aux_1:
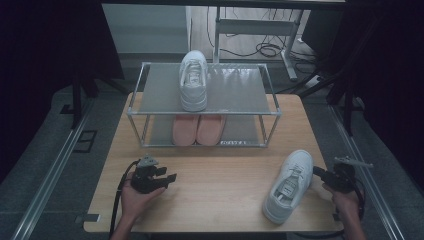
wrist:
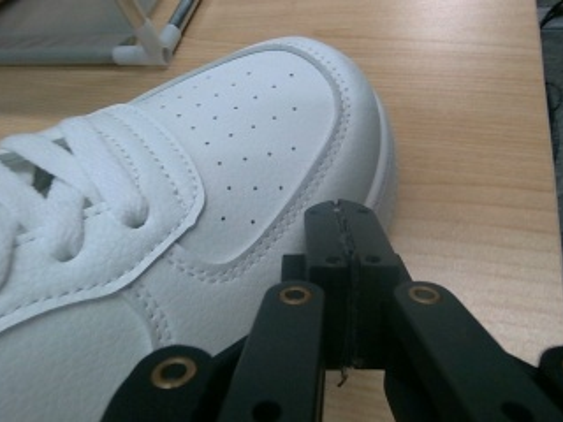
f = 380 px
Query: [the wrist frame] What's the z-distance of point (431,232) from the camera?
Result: 14.7cm
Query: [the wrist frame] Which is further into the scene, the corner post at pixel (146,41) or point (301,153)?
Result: the corner post at pixel (146,41)
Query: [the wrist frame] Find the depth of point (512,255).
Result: 13.6cm
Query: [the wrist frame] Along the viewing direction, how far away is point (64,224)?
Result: 11.6cm
